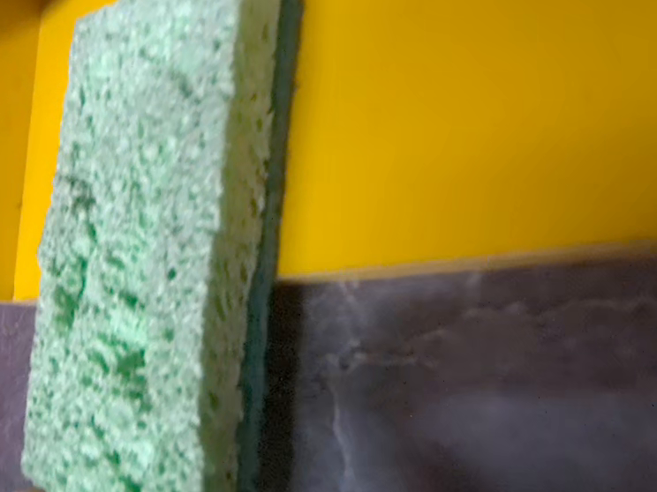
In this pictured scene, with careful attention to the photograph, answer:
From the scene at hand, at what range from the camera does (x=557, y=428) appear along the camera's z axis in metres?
0.101

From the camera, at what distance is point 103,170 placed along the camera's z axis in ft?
0.438

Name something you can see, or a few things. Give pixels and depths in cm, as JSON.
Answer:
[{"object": "yellow wooden shelf", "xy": [571, 42], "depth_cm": 9.3}]

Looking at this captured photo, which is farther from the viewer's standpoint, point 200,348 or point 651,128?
point 200,348

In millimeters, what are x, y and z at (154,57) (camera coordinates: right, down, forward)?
(-39, -39, 124)

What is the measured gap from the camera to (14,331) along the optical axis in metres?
0.224

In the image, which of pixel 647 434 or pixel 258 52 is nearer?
pixel 647 434

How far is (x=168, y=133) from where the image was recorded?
11.9 cm

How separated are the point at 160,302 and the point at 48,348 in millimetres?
48

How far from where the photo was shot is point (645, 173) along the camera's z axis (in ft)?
0.284

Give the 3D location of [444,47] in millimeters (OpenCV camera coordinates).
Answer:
(19, -32, 105)

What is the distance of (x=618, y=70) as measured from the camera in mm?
89

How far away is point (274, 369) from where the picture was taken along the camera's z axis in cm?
13.7

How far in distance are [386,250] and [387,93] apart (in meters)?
0.027

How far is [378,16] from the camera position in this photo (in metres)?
0.114

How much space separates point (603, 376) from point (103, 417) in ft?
0.310

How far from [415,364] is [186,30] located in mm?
77
